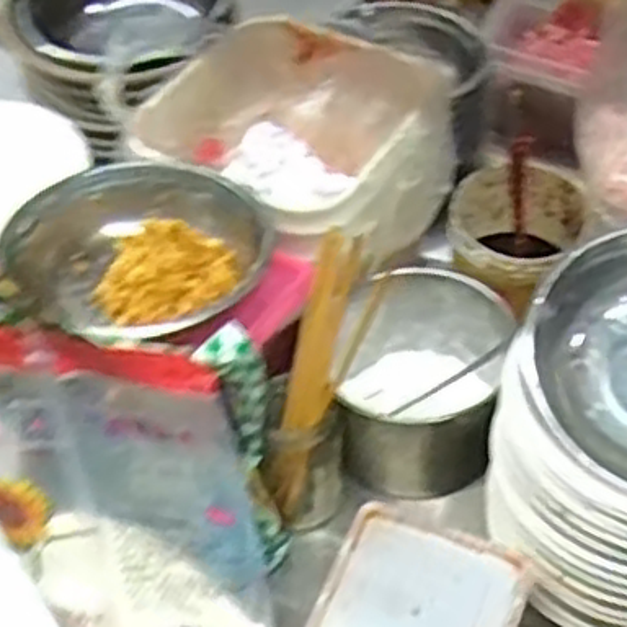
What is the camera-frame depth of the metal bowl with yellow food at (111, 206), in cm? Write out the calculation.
Edges: (17, 292), (265, 210)
True size across the view ~ 18.1 cm
Size in the image = sqrt((265 - 17)**2 + (292 - 210)**2) = 261 px
Focal length ~ 980 px
Distance = focal length * true size / size in the image = 980 * 18.1 / 261 = 68.0 cm
